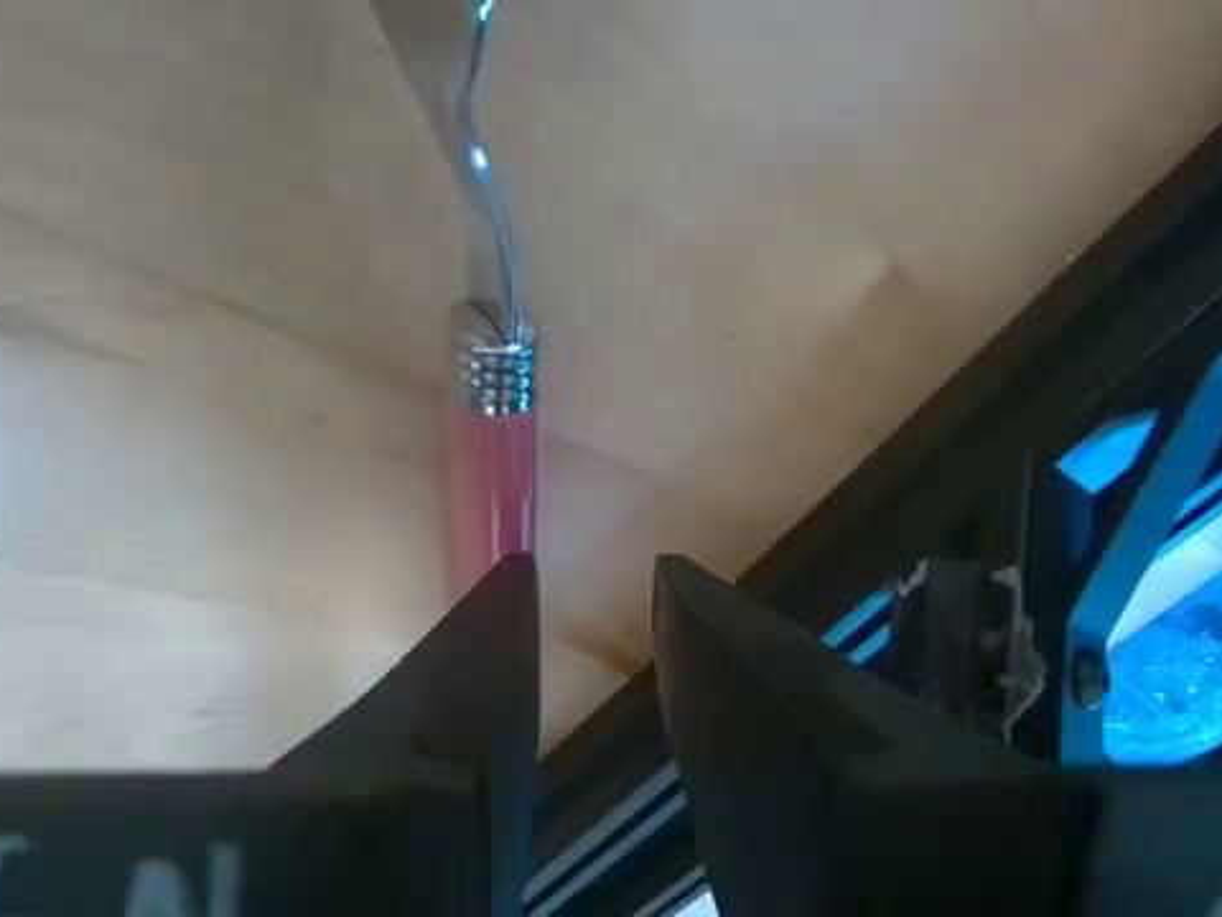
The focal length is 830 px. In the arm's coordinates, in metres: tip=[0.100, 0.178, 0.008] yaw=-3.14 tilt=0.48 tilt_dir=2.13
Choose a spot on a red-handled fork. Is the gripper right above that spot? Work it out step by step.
Red-handled fork: pixel (492, 485)
Spot straight below the gripper: (559, 478)
Error right in the image ~ -0.011 m
Error up in the image ~ 0.005 m
Image right, in the arm's axes = (cos(yaw), sin(yaw)) = (cos(-3.14), sin(-3.14)) = (-1.000, -0.002)
Image up, in the arm's axes = (-sin(yaw), cos(yaw)) = (0.002, -1.000)
Move = error right * image right + error up * image up = -0.011 * (-1.000, -0.002) + 0.005 * (0.002, -1.000) = (0.011, -0.005) m
Goal = tip + move = (0.100, 0.178) + (0.011, -0.005) = (0.111, 0.173) m
Distance to move = sqrt(0.011**2 + (-0.005)**2) = 0.012 m
Lined up (within 0.02 m)? 0.012 < 0.02, so yes
